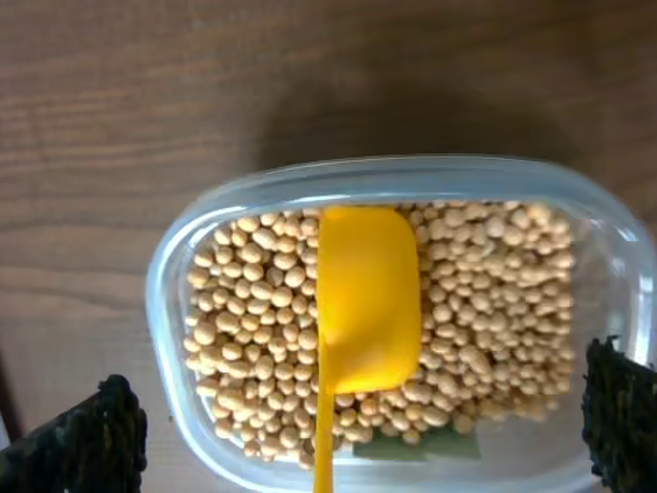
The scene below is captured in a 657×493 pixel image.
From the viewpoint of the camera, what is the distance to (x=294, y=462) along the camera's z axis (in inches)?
6.73

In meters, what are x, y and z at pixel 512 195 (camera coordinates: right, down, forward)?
(0.053, -0.015, 0.125)

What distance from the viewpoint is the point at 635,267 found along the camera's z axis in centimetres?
12.5

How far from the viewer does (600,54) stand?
6.67 inches

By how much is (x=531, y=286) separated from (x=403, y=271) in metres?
0.059

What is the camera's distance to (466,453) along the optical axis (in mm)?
163

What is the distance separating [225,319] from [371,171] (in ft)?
0.235

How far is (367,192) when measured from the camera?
0.130 m

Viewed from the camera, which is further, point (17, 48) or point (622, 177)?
point (17, 48)

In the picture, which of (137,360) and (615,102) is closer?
(615,102)

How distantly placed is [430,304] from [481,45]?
10.6 centimetres

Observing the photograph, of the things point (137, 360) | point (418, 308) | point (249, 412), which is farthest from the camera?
point (137, 360)

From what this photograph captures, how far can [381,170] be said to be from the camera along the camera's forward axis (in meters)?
0.130

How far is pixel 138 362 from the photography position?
0.248m

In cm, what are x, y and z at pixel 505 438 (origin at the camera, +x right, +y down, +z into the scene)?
(6.7, 7.3, 16.4)

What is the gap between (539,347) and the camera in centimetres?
16.6

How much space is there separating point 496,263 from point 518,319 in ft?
0.093

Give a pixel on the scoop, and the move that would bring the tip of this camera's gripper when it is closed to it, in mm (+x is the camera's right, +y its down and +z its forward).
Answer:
(367,315), offset (8, -13, 40)
